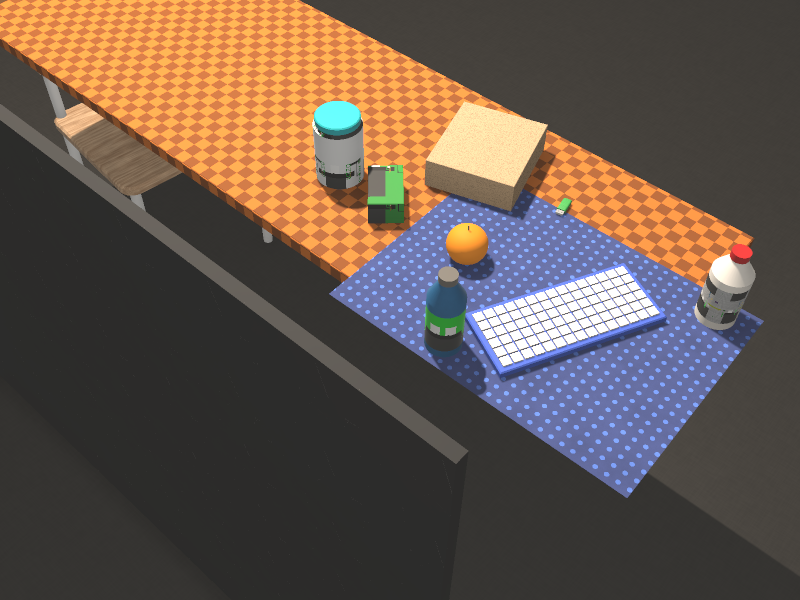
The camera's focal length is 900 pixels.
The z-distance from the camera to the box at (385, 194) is 1.58 metres.
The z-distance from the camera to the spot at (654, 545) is 2.20 metres.
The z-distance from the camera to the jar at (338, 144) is 1.57 metres.
